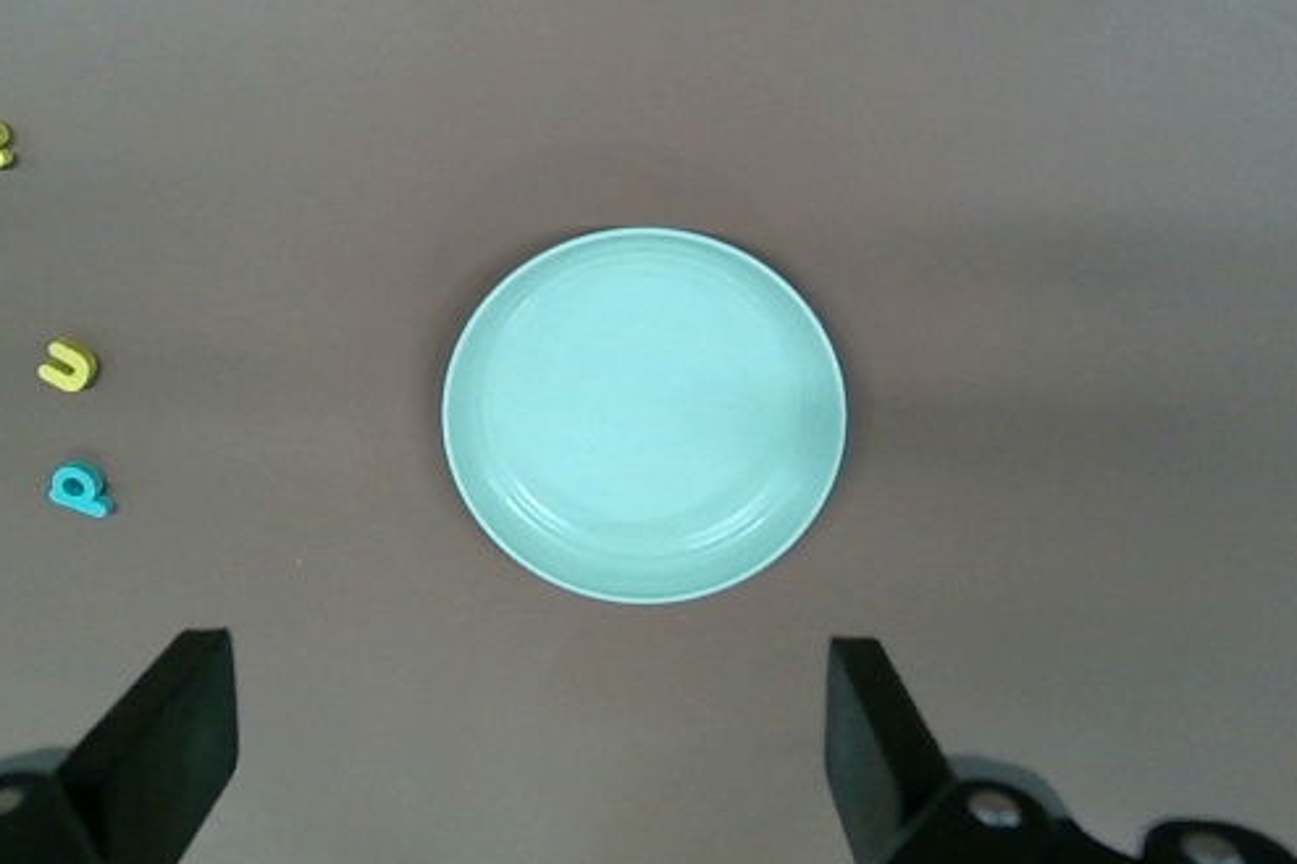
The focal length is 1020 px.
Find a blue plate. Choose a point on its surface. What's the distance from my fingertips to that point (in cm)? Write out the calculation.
Where the fingertips would meet: at (541, 660), depth ≈ 16.4 cm
Blue plate: at (644, 397), depth ≈ 51.7 cm
Ahead = object depth − fingertip depth = 51.7 − 16.4 = 35.3 cm
Right of the fingertips ≈ 2.9 cm
Down from the fingertips ≈ -0.5 cm
Total distance = √(ahead² + right² + down²) = √(35.3² + 2.9² + (-0.5)²) = 35.4 cm
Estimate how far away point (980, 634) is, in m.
0.55
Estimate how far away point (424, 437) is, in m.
0.53
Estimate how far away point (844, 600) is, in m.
0.55
